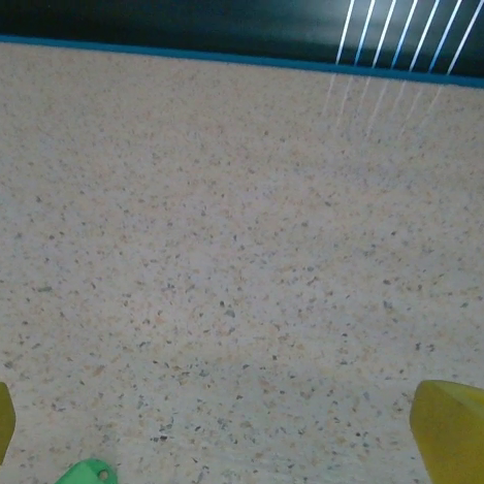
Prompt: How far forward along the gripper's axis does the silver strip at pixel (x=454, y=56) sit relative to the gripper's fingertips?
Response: 14.4 in.

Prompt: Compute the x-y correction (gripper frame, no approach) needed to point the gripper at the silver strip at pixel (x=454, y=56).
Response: Right 9.5 in and up 2.8 in.

